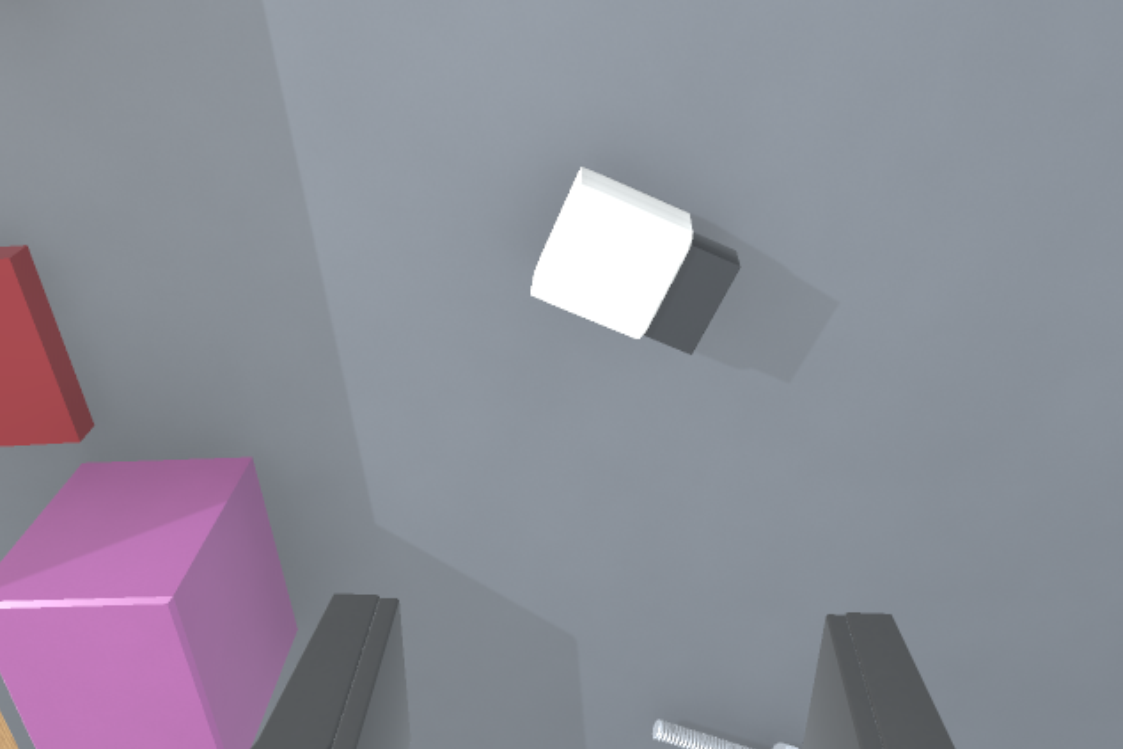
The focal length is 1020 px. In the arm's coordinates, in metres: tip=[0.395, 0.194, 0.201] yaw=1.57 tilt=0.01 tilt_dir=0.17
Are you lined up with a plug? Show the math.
Plug: at (632, 265)
Going straight down, the gripper lands at: (614, 280)
Offset right in the picture ~ 0.004 m
Offset up in the picture ~ 0.004 m
Picture right, in the arm's axes = (cos(yaw), sin(yaw)) = (cos(1.57), sin(1.57)) = (0.001, 1.000)
Picture up, in the arm's axes = (-sin(yaw), cos(yaw)) = (-1.000, 0.001)
Move = offset right * picture right + offset up * picture up = 0.004 * (0.001, 1.000) + 0.004 * (-1.000, 0.001) = (-0.004, 0.004) m
Goal = tip + move = (0.395, 0.194) + (-0.004, 0.004) = (0.391, 0.198) m
Length of the move = sqrt((-0.004)**2 + 0.004**2) = 0.006 m
Lined up (within 0.02 m)? 0.006 < 0.02, so yes
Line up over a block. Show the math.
Block: at (142, 623)
Going straight down, the gripper lands at: (614, 280)
Offset right in the picture ~ -0.100 m
Offset up in the picture ~ -0.067 m
Picture right, in the arm's axes = (cos(yaw), sin(yaw)) = (cos(1.57), sin(1.57)) = (0.001, 1.000)
Picture up, in the arm's axes = (-sin(yaw), cos(yaw)) = (-1.000, 0.001)
Move = offset right * picture right + offset up * picture up = -0.100 * (0.001, 1.000) + (-0.067) * (-1.000, 0.001) = (0.067, -0.100) m
Goal = tip + move = (0.395, 0.194) + (0.067, -0.100) = (0.462, 0.094) m
Length of the move = sqrt(0.067**2 + (-0.100)**2) = 0.120 m
Lined up already (within 0.02 m)? 0.120 >= 0.02, so no
